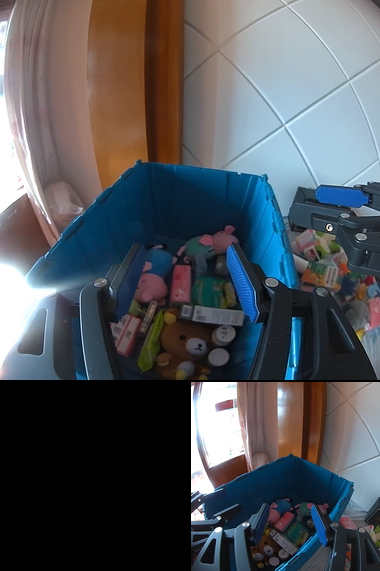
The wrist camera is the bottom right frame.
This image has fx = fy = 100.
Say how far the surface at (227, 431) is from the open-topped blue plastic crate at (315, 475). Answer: Around 1.443 meters.
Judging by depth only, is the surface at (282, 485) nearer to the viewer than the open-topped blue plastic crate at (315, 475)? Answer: No.
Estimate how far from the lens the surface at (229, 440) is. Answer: Around 1.298 meters.
